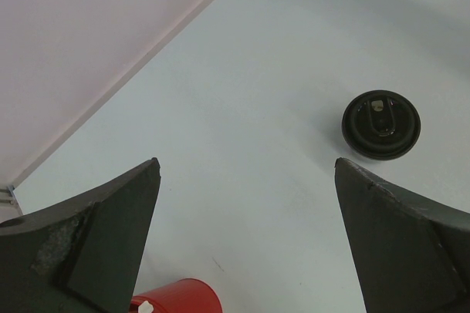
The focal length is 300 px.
Input: If a pointer landed on the round black sip lid when it was meant for the red cup, which direction would correct it, left or right?
Output: left
Input: Where should a robot be, left or right of the round black sip lid, to push it away from the side edge of the picture it's nearest?
Output: right
